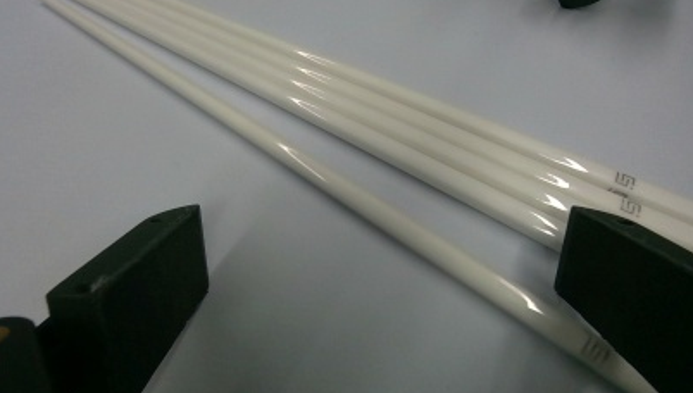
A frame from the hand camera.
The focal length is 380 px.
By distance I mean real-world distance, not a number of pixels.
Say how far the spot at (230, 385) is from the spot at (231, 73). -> 97 mm
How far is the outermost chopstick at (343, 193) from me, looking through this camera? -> 110 mm
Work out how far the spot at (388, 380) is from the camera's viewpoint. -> 89 mm
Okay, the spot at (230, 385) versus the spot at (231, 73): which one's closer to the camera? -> The spot at (230, 385)
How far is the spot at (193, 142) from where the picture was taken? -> 121 mm
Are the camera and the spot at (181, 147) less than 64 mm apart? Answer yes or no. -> No
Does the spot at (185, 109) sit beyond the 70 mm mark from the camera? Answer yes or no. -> Yes
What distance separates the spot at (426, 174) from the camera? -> 109 mm
